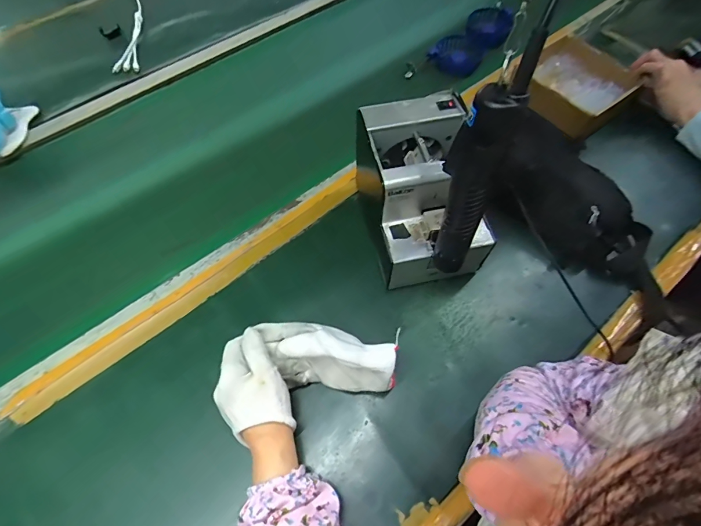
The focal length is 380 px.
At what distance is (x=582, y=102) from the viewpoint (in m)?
0.68

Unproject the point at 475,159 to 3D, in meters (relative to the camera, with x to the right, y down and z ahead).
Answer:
(0.098, -0.081, 0.296)

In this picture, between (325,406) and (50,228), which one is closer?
(325,406)

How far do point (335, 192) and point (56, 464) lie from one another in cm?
46.6

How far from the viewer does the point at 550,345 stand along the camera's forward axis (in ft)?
1.51

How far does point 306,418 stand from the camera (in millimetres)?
425

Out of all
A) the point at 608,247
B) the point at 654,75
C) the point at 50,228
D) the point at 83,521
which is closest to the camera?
the point at 83,521

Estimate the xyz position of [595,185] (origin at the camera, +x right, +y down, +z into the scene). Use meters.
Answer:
(0.323, -0.102, 0.498)

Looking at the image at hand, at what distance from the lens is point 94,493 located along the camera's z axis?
0.41 metres

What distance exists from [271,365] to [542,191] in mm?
383

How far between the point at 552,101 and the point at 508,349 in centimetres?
38.9

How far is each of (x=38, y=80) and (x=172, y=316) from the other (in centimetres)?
58.8

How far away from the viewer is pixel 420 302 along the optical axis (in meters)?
0.48

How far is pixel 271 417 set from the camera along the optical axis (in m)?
0.36

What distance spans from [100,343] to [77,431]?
0.10 m

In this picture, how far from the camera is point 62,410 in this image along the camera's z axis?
0.44 meters

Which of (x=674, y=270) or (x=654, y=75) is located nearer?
(x=674, y=270)

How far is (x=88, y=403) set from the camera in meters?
0.44

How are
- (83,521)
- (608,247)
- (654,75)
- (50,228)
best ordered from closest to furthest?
(83,521), (608,247), (654,75), (50,228)

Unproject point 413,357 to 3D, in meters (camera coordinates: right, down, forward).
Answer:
(0.075, 0.113, 0.453)

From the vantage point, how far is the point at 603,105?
65.2 cm

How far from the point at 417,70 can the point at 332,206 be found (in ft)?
0.99

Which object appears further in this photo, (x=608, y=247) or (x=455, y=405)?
(x=608, y=247)
